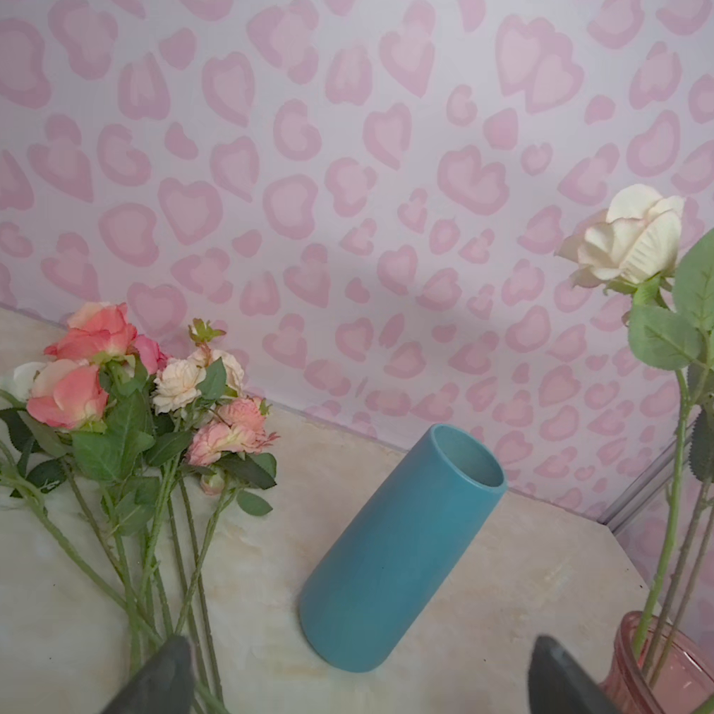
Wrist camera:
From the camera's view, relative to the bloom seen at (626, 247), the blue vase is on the left.
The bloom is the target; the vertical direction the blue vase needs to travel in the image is up.
